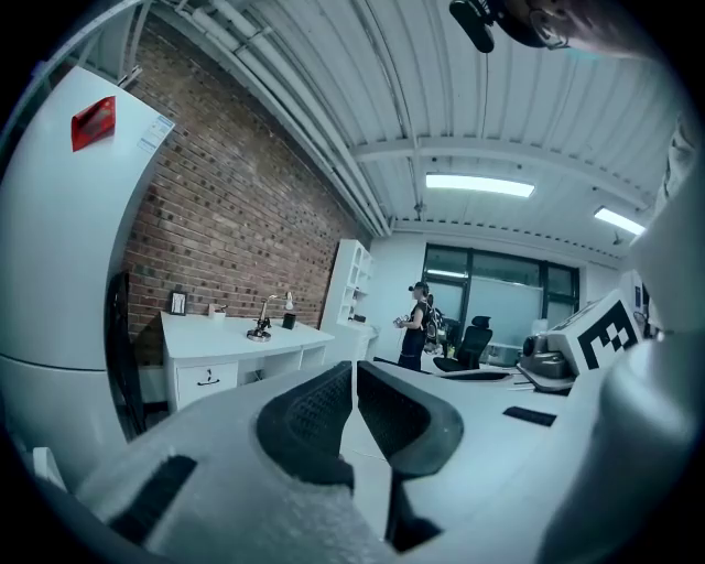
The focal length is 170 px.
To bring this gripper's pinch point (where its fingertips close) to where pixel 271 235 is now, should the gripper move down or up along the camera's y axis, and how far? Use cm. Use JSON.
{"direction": "up", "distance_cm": 46.9}

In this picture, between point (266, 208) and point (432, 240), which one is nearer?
point (266, 208)

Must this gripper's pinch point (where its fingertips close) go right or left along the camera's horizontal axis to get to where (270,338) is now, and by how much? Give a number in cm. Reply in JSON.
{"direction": "left", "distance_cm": 52.2}

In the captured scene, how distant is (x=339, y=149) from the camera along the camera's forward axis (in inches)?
54.88

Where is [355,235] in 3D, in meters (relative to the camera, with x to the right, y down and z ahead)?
(0.045, -0.797, 2.857)

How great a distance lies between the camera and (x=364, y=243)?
3.252m

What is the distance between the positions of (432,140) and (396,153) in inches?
16.17

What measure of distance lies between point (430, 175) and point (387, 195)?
1169 mm

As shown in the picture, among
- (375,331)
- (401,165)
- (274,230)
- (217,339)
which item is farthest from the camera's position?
(375,331)

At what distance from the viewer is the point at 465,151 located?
3.909ft

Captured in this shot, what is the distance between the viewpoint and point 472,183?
1387 millimetres

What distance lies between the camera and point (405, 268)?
312.9 centimetres

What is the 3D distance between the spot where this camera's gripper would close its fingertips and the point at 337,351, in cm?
214.2

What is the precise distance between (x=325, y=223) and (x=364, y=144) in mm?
1089

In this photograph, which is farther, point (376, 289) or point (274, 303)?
point (376, 289)

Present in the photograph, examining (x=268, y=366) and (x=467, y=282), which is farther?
(x=467, y=282)

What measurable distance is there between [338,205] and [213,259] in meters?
1.782

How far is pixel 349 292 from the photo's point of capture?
2316mm

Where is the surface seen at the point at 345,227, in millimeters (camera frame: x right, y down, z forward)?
(-114, -831, 2530)

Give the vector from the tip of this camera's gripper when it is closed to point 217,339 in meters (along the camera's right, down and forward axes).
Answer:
(-0.713, 0.257, 0.593)

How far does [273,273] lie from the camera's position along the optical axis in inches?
59.14

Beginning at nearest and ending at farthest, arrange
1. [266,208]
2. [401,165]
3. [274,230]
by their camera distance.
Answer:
[266,208], [274,230], [401,165]

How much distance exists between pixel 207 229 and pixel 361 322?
242.9cm

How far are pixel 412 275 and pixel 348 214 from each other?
64.07 inches

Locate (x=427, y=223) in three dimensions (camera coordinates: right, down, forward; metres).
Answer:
(1.503, -1.151, 3.065)

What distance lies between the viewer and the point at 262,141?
1077 mm

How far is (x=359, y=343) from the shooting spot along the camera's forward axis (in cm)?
201.3
